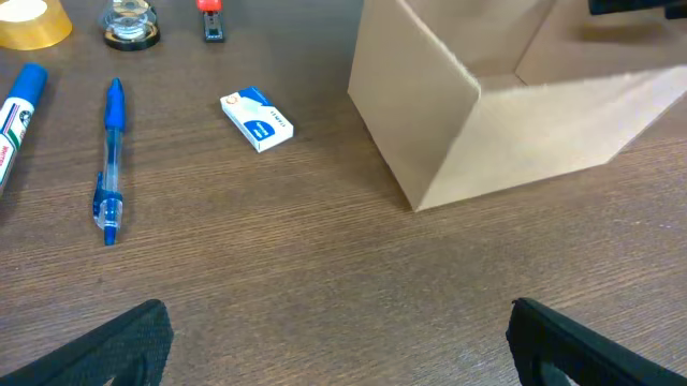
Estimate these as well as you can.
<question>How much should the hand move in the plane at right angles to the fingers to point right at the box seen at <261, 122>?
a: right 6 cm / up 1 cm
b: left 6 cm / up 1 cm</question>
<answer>b</answer>
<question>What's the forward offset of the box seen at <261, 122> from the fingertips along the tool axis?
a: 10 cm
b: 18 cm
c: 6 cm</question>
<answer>b</answer>
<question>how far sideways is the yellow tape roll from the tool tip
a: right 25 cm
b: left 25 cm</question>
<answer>b</answer>
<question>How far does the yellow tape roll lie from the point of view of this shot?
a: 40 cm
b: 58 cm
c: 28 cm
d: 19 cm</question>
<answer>c</answer>
